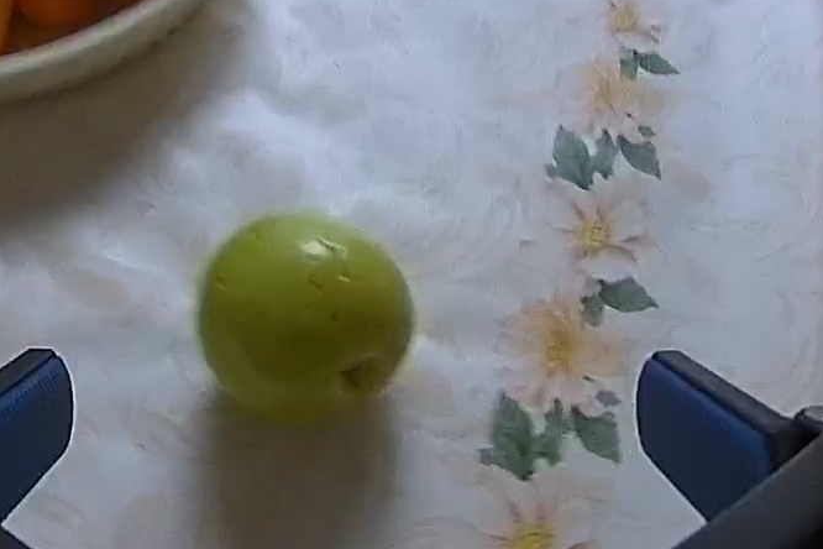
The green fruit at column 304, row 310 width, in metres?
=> About 0.051 m, judging by the image.
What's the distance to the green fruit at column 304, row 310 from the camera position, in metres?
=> The depth is 0.204 m.
